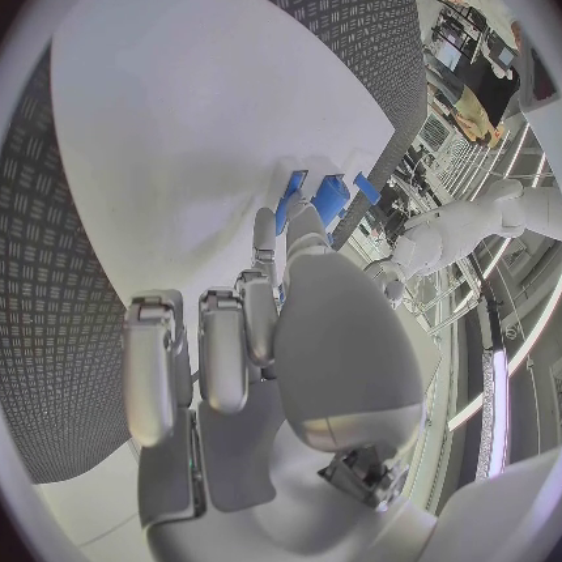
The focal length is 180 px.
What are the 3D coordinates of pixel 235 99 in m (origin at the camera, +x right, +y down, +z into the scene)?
(-0.021, -0.064, 0.060)

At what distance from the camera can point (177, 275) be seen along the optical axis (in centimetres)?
10.7

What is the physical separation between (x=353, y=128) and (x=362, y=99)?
0.085 ft

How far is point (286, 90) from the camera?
0.07 metres

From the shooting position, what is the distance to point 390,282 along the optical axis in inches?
14.04

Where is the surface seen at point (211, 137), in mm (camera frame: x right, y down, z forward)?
(-32, -51, 66)

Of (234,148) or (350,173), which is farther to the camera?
(350,173)

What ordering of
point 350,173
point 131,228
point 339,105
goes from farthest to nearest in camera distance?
point 350,173 → point 339,105 → point 131,228

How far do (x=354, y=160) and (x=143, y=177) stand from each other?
8.72 inches

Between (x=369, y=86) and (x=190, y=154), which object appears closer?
(x=190, y=154)

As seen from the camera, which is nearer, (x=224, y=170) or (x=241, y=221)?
(x=224, y=170)

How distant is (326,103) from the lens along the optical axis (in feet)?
0.31

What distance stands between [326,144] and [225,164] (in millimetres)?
93

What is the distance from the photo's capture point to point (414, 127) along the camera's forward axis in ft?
1.06

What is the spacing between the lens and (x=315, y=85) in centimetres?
8.0

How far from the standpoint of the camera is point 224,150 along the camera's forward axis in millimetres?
75

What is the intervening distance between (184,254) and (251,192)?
0.175ft

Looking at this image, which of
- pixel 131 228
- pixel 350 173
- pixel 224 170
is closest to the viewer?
pixel 131 228

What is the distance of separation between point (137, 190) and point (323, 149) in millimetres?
136

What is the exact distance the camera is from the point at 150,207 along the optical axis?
0.07m

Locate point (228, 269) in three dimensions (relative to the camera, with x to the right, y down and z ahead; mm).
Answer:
(-48, -8, 155)

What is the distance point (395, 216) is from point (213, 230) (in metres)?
1.84

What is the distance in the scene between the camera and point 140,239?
0.07 metres
